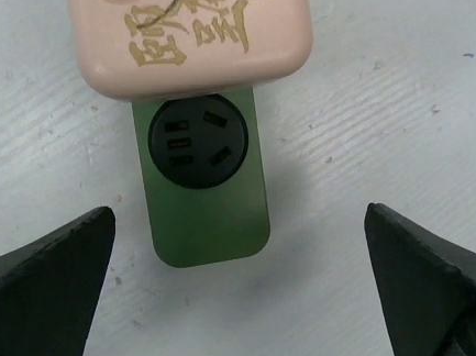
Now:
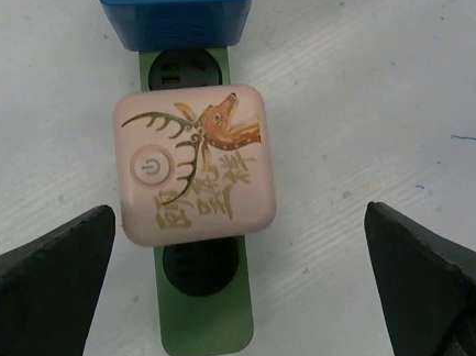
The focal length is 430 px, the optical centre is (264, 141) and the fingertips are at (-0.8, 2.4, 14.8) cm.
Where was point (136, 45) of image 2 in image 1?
out of view
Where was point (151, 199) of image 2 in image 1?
[120, 19]
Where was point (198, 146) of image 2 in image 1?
out of view
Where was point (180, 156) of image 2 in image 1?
out of view
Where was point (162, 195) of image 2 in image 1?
[137, 12]
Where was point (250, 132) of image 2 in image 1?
out of view
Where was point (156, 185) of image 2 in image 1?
out of view
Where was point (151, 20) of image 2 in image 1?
out of view
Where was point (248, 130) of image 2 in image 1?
out of view
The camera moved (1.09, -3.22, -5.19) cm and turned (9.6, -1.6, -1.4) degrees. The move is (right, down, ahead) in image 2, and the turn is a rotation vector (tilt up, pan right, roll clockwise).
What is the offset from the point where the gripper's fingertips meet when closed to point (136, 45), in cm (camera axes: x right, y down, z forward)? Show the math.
In image 1: out of view, so can't triangulate
Depth ≈ 20.7 cm
Right of the camera = (x - centre x) * depth / focal length = (136 - 264) * 20.7 / 430 = -6.2 cm
Down from the camera = (y - centre y) * depth / focal length = (45 - 141) * 20.7 / 430 = -4.6 cm
Offset = (right, down, depth) - fingertips = (-6.2, -4.6, 20.7) - (-0.8, 2.4, 14.8) = (-5.4, -7.0, 5.9) cm
Between the fingers? no
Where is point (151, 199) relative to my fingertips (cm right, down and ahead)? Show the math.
In image 1: (120, 19)
Lens distortion: small
Corrected for the turn = (120, 19) rotated by (-9.6, 1.6, 1.4) degrees = (140, 92)
Shift in y = 92 - 199 = -107 px
Pixels from centre = 92 - 141 = -49 px
Depth = (focal length * move down - pixels from centre * move ahead) / shift = (430 * (-3.22) - (-49) * (-5.19)) / (-107) = (-1384.6 - 254.31) / (-107) = -1638.91 / (-107) = 15.3 cm
Right of the camera = (x - centre x) * depth / focal length = (151 - 264) * 15.3 / 430 = -4.0 cm
Down from the camera = (y - centre y) * depth / focal length = (199 - 141) * 15.3 / 430 = 2.1 cm
Offset = (right, down, depth) - fingertips = (-4.0, 2.1, 15.3) - (-0.8, 2.4, 14.8) = (-3.2, -0.3, 0.5) cm
Between the fingers? maybe
